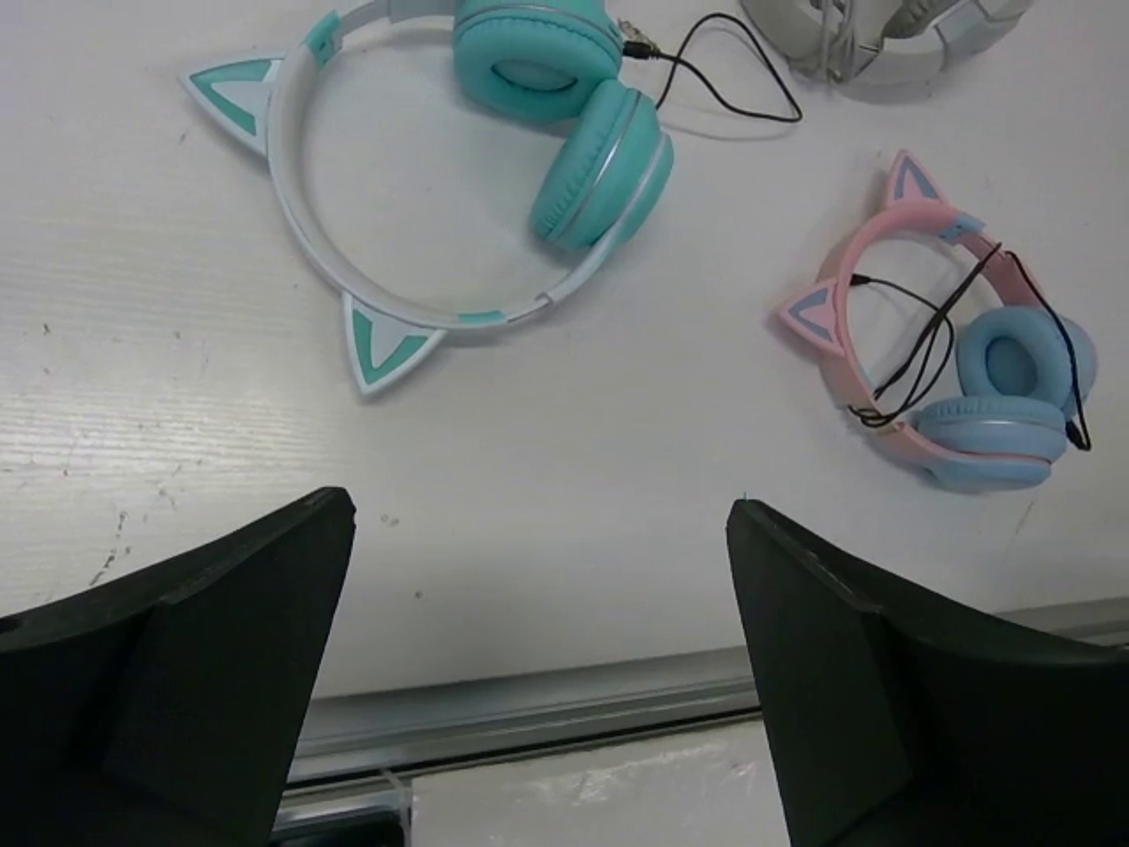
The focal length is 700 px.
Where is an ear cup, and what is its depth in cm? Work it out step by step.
Location: (531, 60)
Opposite edges: (456, 60), (621, 60)
Span in pixels = 621 - 456 = 165 px
True span ≈ 8.5 cm
Depth = focal length · true span / span in pixels = 700 · 8.5 / 165 = 36.1 cm
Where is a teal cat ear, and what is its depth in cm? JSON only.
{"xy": [233, 89], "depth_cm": 32.2}
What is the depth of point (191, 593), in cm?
8.8
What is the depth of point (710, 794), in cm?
39.4
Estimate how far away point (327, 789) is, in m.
0.328
